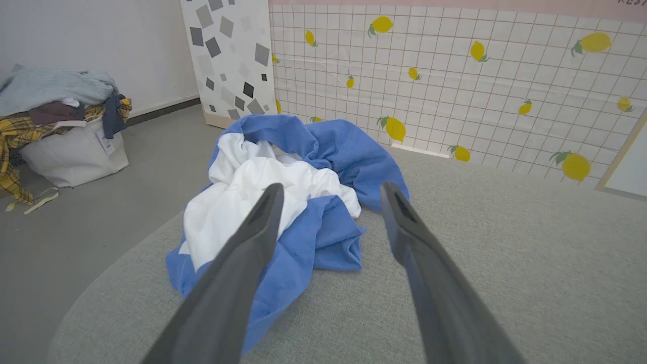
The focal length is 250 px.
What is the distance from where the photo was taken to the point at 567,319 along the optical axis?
19.8cm

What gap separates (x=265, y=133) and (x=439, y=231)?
0.249 metres

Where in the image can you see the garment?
[288, 196]

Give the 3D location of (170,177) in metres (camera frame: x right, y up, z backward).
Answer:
(-0.668, -0.023, -1.083)

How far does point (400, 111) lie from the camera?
948 mm

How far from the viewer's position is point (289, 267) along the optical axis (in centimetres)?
20.4

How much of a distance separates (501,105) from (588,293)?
0.739 metres

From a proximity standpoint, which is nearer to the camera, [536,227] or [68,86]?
[536,227]

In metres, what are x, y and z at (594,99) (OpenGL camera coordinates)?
(0.784, 0.210, -0.667)

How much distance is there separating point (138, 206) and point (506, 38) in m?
1.361

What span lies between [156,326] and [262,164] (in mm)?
185

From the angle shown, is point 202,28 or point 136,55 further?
point 136,55

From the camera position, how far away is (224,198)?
0.238 m

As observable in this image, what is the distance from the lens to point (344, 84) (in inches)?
39.40

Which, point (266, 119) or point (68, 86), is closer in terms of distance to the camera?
point (266, 119)

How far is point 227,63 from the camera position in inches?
48.06

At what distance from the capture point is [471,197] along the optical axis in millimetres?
346

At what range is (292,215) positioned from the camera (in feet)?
0.768
